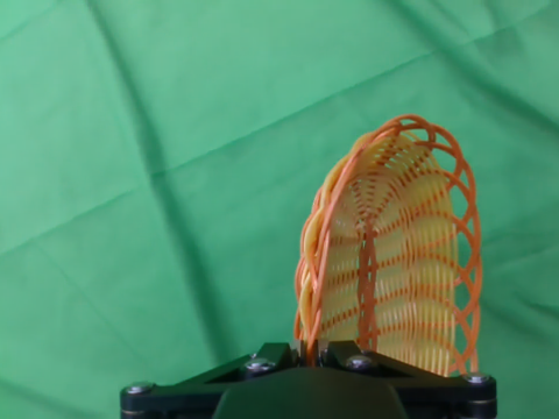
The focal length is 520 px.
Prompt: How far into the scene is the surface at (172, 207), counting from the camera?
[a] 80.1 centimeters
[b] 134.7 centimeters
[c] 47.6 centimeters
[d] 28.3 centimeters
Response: c

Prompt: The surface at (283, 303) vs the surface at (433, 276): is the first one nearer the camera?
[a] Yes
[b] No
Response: b

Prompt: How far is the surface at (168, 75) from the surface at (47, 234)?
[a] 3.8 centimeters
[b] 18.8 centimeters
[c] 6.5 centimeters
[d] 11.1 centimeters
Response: b

